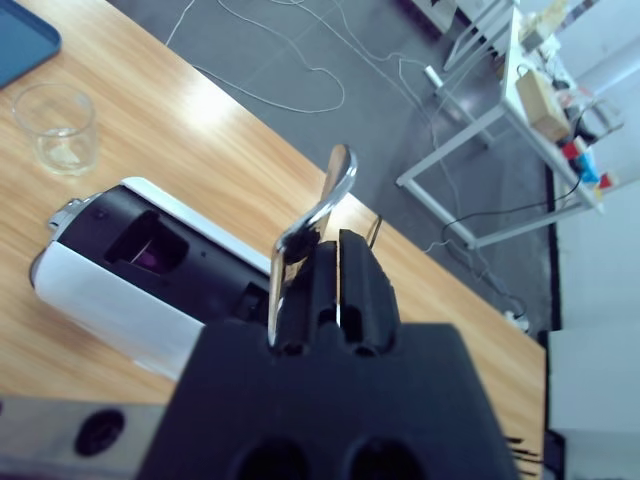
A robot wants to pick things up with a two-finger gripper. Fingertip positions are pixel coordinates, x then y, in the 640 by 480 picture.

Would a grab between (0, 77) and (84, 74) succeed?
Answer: No

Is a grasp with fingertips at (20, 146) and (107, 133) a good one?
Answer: Yes

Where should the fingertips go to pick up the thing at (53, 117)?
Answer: [[5, 116], [100, 109]]

